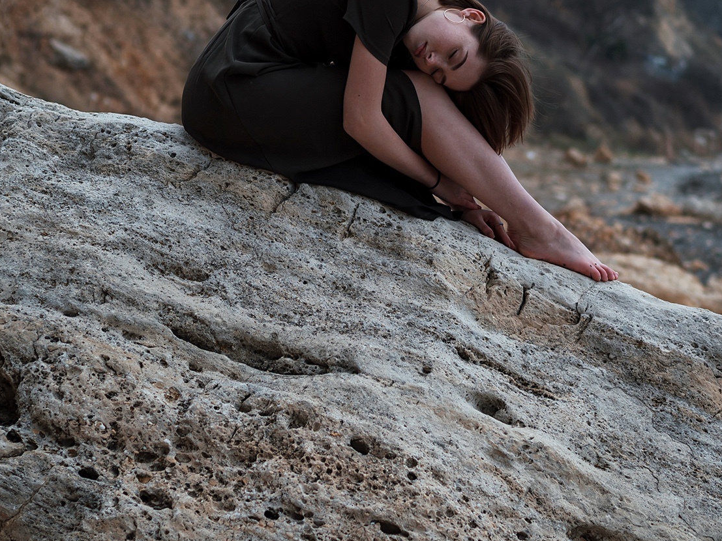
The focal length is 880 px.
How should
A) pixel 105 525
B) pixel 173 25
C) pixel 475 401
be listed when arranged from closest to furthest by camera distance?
pixel 105 525 → pixel 475 401 → pixel 173 25

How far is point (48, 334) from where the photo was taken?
3.41 m

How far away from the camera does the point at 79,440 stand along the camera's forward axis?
3211 mm

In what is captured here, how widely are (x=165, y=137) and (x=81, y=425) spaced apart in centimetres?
150

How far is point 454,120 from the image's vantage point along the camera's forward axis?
3.88m

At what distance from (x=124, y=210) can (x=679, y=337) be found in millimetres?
2528

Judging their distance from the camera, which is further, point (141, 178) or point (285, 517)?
point (141, 178)

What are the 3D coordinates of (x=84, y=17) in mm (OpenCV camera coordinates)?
(-5613, -5175, 17728)

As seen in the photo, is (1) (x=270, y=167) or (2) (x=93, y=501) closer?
(2) (x=93, y=501)

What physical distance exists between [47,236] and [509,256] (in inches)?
80.7

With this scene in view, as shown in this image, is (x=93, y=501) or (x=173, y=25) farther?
(x=173, y=25)

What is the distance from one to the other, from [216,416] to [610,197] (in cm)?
2067

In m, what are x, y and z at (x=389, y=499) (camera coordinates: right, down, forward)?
(0.10, 0.77, 3.14)

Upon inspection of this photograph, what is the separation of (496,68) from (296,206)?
3.58 feet

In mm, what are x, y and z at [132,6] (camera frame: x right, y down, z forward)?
(-5099, -5922, 19381)

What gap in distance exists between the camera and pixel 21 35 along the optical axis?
16075 millimetres

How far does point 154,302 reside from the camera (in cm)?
361

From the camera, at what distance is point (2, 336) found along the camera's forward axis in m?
3.41

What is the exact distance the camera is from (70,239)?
3.76 metres

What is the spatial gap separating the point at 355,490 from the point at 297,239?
47.7 inches

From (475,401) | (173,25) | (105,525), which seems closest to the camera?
(105,525)

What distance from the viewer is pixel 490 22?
3.83 metres

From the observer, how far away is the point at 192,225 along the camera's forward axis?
12.8 feet
